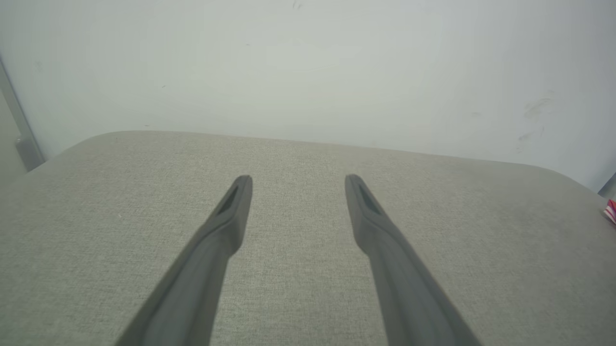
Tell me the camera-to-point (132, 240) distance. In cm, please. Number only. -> 23.4
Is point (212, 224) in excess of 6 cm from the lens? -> Yes.
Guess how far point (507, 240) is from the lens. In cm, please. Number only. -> 29.3
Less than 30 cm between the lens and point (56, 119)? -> No.
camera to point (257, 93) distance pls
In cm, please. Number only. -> 61.2
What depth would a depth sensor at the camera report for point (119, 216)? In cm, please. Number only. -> 25.9
